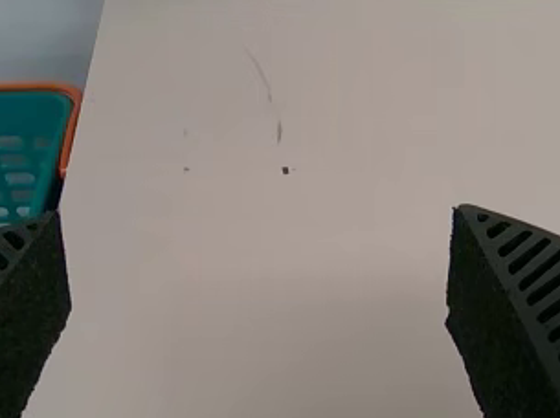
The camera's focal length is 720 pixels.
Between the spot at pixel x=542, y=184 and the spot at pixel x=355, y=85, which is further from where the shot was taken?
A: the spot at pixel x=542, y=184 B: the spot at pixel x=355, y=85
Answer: B
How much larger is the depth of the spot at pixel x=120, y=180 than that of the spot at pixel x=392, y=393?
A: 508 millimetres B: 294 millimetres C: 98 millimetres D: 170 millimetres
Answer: C
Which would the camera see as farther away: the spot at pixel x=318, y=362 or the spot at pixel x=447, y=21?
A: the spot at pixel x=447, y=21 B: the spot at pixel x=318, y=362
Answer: A
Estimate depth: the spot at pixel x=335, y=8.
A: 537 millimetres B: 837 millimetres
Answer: A
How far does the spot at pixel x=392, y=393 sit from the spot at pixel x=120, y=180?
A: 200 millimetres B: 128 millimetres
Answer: A
